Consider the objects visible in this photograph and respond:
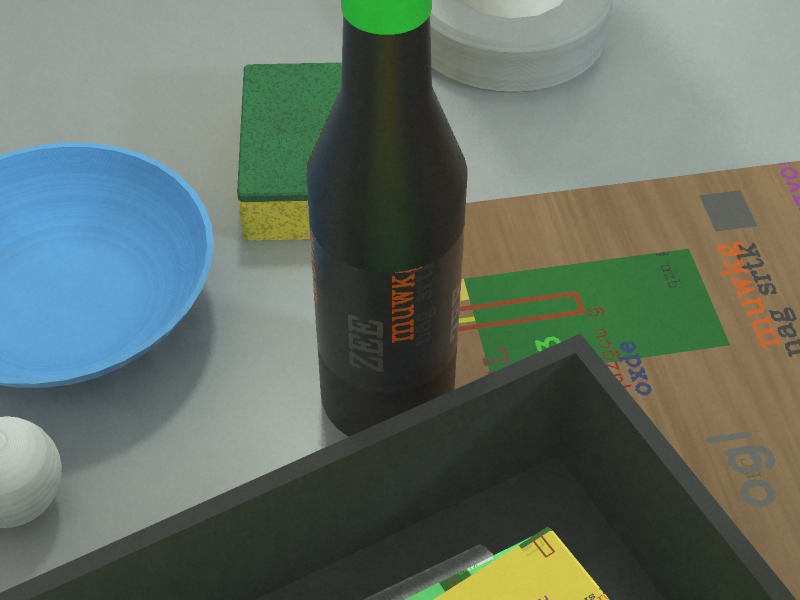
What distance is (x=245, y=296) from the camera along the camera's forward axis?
65.1 cm

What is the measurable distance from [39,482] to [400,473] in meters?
0.145

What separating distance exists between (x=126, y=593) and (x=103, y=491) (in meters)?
0.096

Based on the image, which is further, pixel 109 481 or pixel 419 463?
pixel 109 481

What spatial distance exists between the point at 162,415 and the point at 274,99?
0.588ft

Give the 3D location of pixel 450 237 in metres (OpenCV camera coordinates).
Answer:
(0.019, -0.023, 0.509)

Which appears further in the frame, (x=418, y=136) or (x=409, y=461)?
(x=409, y=461)

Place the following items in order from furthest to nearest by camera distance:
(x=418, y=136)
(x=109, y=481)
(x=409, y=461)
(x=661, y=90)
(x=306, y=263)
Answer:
(x=661, y=90) → (x=306, y=263) → (x=109, y=481) → (x=409, y=461) → (x=418, y=136)

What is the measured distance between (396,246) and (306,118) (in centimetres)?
20.4

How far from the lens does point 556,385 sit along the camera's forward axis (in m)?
0.544

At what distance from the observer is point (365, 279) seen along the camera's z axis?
1.675 ft

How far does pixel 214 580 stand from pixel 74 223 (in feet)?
0.750

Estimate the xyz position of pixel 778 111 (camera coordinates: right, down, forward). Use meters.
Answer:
(0.204, -0.102, 0.737)

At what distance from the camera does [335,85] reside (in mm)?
697

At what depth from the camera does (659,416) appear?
60.5 cm

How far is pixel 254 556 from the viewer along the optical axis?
51.9 cm

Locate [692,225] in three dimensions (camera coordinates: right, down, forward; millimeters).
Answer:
(146, -37, 680)

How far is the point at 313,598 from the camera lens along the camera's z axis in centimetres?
54.3

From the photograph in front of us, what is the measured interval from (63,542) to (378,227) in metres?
0.198

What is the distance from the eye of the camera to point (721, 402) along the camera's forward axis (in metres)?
0.610

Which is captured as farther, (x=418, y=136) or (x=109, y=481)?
(x=109, y=481)

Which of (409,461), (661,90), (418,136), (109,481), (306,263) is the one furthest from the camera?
(661,90)

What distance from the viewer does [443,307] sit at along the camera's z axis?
21.14 inches
